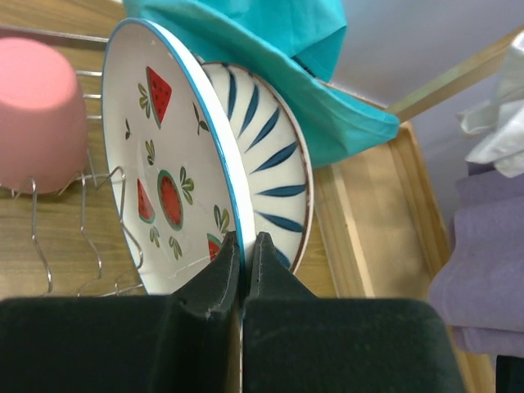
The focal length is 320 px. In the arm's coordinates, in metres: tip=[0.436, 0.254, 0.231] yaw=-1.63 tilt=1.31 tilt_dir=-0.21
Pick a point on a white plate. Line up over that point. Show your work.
White plate: at (264, 124)
Going straight down, the gripper lands at: (152, 289)
Offset right in the image ≈ 0.025 m
Offset up in the image ≈ 0.091 m
Image right, in the arm's axes = (cos(yaw), sin(yaw)) = (cos(-1.63), sin(-1.63)) = (-0.059, -0.998)
Image up, in the arm's axes = (-sin(yaw), cos(yaw)) = (0.998, -0.059)
Move = offset right * image right + offset up * image up = 0.025 * (-0.059, -0.998) + 0.091 * (0.998, -0.059) = (0.089, -0.030) m
Goal = tip + move = (0.436, 0.254) + (0.089, -0.030) = (0.525, 0.224) m
Distance to move = sqrt(0.089^2 + (-0.030)^2) = 0.094 m
Already lined up (within 0.02 m)? 0.094 >= 0.02, so no
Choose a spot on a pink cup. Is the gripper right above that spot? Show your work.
Pink cup: at (42, 106)
Going straight down, the gripper lands at: (152, 289)
Offset right in the image ≈ -0.105 m
Offset up in the image ≈ 0.088 m
Image right, in the arm's axes = (cos(yaw), sin(yaw)) = (cos(-1.63), sin(-1.63)) = (-0.059, -0.998)
Image up, in the arm's axes = (-sin(yaw), cos(yaw)) = (0.998, -0.059)
Move = offset right * image right + offset up * image up = -0.105 * (-0.059, -0.998) + 0.088 * (0.998, -0.059) = (0.094, 0.100) m
Goal = tip + move = (0.436, 0.254) + (0.094, 0.100) = (0.530, 0.354) m
Distance to move = sqrt(0.094^2 + 0.100^2) = 0.137 m
Lined up (within 0.02 m)? 0.137 >= 0.02, so no
